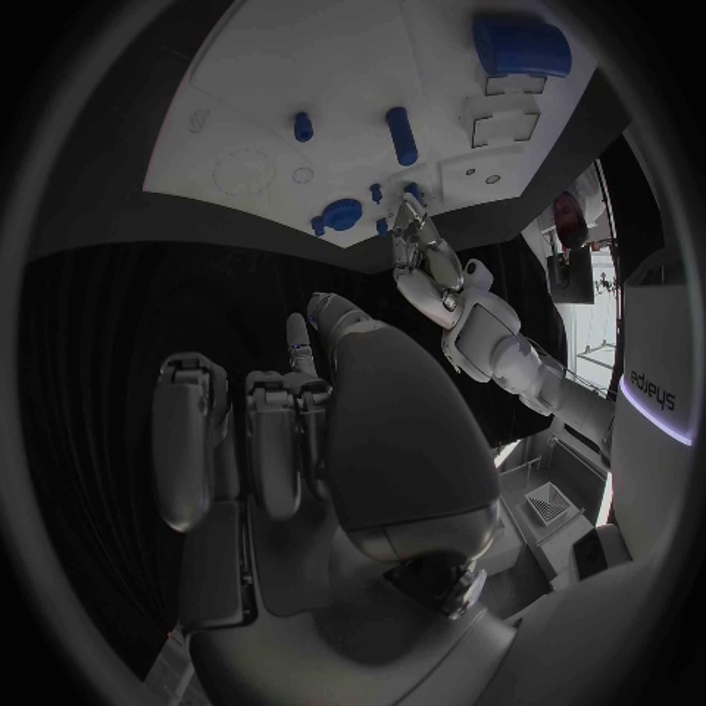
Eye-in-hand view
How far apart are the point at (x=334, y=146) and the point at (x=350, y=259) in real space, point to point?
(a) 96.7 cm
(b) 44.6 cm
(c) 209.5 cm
(b)
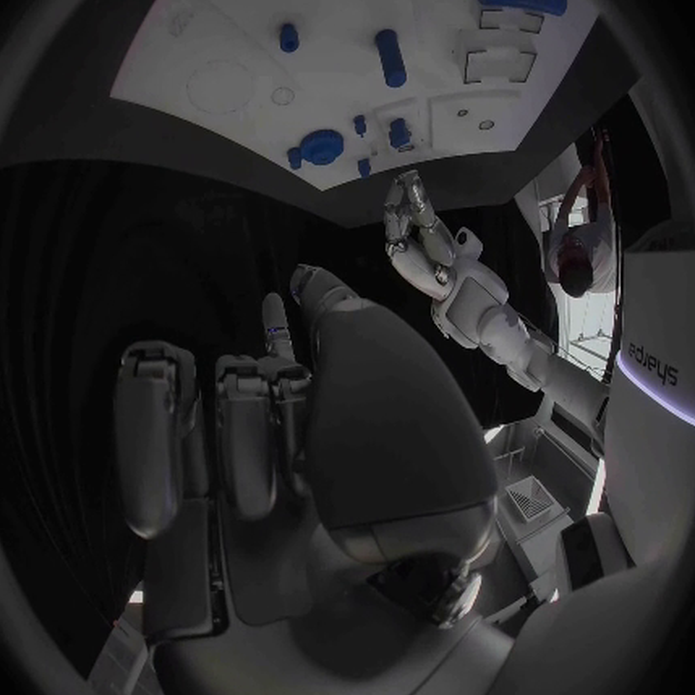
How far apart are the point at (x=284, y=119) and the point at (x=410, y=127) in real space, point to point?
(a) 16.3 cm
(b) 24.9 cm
(a)
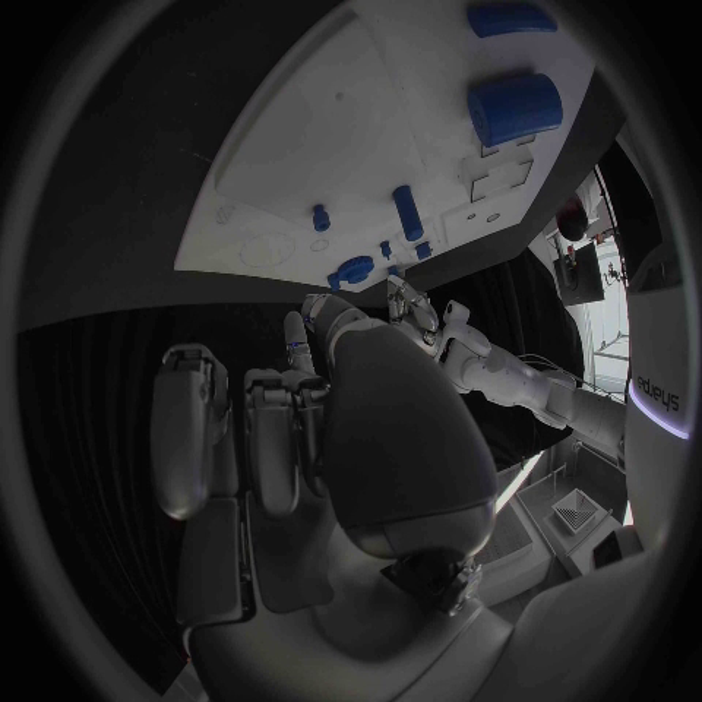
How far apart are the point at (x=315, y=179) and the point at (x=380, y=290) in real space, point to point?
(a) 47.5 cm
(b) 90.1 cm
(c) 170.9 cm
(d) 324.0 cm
(a)
